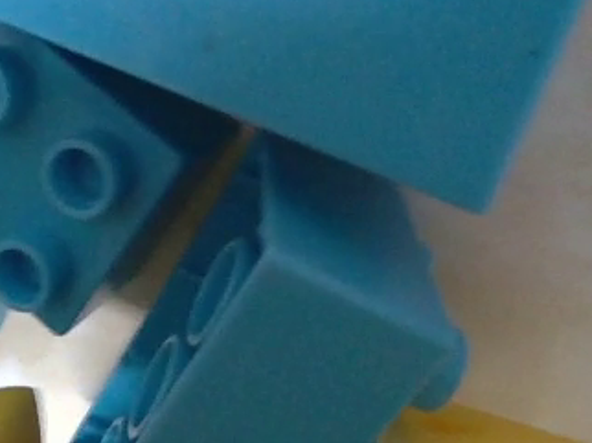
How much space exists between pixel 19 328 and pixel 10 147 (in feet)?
0.150

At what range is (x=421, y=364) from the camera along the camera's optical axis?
6.5cm

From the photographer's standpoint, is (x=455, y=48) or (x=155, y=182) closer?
(x=455, y=48)

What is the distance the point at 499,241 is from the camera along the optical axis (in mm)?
92

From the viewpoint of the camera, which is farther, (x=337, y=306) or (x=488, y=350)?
(x=488, y=350)

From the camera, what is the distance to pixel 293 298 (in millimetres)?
62

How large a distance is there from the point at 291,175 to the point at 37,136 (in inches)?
1.20

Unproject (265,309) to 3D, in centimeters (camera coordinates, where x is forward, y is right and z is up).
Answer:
(6.2, -0.3, -0.7)

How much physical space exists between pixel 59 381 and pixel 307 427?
6.5cm

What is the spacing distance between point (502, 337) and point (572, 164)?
0.024 meters

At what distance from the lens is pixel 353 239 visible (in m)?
0.069

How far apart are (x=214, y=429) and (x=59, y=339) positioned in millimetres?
57

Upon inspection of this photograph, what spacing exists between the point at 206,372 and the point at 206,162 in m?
0.032

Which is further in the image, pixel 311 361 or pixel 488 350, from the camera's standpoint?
pixel 488 350

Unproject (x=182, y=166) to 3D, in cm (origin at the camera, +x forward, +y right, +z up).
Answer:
(7.9, -1.2, 0.6)

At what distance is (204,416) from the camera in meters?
0.067

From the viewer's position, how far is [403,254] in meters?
0.073

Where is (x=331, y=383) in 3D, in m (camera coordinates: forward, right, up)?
(0.066, 0.003, -0.014)

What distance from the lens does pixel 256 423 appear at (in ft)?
0.222

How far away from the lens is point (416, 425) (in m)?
0.083

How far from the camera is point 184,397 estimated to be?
67 millimetres
